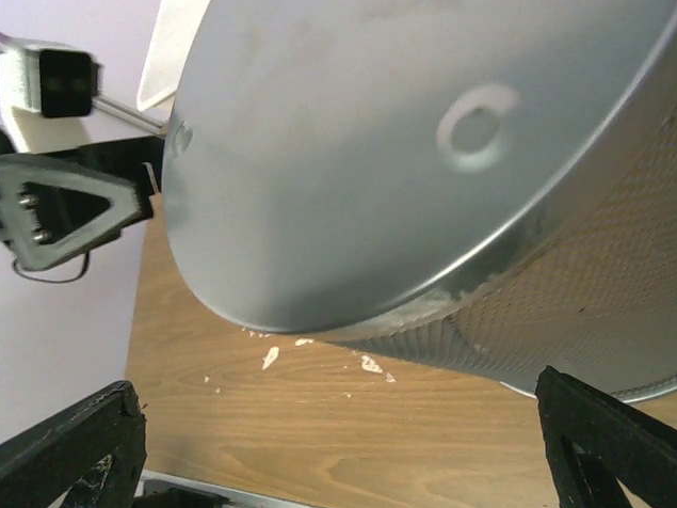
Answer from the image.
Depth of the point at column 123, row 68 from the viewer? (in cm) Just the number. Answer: 84
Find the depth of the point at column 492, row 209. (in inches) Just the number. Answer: 3
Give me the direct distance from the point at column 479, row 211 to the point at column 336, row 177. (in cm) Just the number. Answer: 4
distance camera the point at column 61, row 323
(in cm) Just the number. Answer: 76
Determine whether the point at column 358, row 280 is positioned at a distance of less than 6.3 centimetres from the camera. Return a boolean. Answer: False
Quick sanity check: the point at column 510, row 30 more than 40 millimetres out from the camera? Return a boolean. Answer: True
